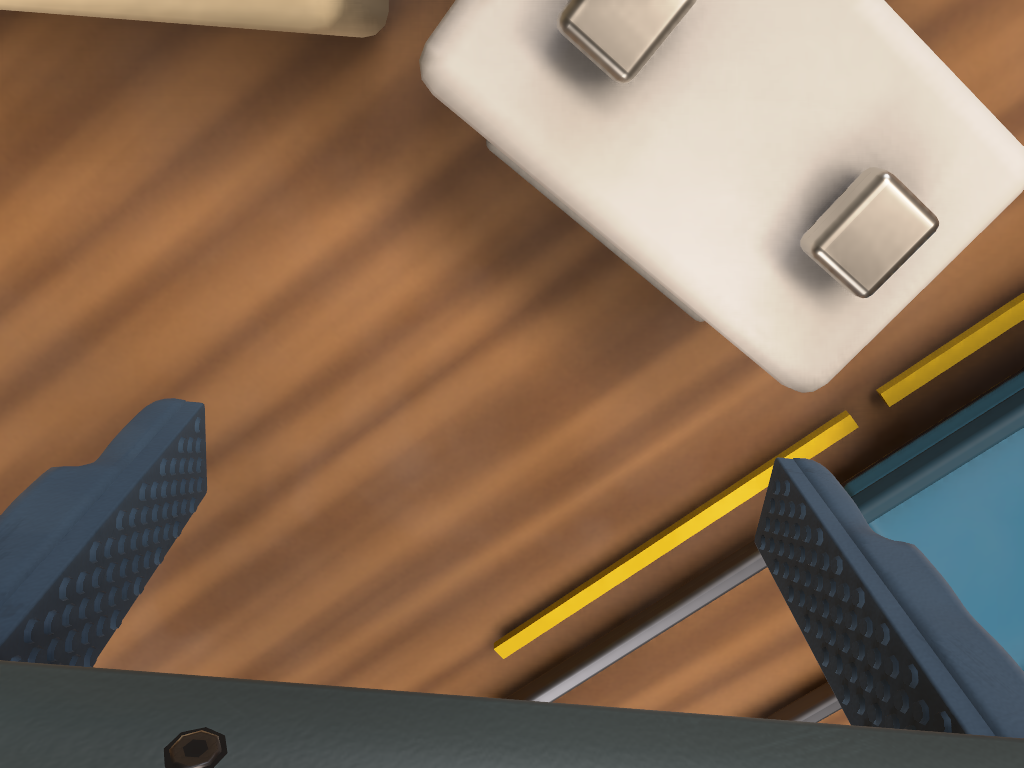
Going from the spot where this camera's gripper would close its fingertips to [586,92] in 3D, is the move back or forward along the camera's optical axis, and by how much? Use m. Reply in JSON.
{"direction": "back", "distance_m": 0.025}

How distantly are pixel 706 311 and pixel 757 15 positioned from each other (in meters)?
0.05

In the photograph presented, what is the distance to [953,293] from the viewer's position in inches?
8.90

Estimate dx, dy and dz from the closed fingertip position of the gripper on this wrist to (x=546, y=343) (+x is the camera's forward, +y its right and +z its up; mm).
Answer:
(66, 14, 29)

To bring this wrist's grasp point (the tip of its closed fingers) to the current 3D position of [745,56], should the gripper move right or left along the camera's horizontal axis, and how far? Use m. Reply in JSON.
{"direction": "right", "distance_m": 0.043}

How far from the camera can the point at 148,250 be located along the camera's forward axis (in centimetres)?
21.7

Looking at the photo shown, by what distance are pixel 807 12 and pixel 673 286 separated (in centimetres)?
5.0

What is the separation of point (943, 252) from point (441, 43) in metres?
0.10

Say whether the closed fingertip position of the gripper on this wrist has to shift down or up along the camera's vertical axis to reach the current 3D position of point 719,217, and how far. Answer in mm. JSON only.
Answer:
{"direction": "up", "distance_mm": 48}

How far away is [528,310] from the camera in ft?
0.74

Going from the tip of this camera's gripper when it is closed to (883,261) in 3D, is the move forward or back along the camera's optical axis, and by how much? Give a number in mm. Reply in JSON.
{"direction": "back", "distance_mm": 24}

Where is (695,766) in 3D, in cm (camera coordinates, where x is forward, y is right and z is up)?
(6.9, 1.6, -3.2)

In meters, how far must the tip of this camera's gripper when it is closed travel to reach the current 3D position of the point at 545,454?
0.08

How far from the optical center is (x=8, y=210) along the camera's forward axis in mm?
212

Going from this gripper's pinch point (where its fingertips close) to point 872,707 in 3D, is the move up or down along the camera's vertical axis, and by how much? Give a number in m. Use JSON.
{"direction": "down", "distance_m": 0.028}

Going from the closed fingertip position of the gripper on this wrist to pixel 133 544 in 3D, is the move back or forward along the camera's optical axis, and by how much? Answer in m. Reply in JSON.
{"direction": "back", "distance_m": 0.036}

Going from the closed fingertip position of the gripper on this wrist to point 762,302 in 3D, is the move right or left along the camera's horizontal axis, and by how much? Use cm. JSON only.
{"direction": "right", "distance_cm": 5.1}

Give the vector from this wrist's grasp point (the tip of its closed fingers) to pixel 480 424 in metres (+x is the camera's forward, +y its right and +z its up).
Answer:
(0.075, -0.005, 0.006)

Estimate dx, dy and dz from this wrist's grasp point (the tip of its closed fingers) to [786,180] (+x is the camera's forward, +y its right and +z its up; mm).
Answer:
(-18, 53, 54)

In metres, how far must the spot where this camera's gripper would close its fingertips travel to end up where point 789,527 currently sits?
0.06
